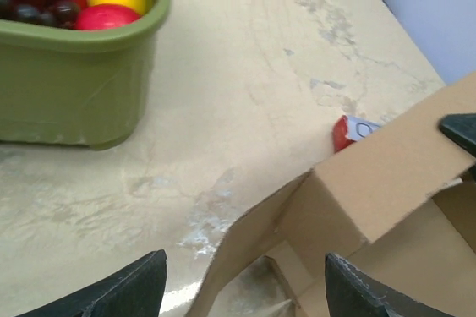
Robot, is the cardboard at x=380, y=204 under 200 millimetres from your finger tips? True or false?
True

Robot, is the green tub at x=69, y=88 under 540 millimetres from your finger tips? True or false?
True

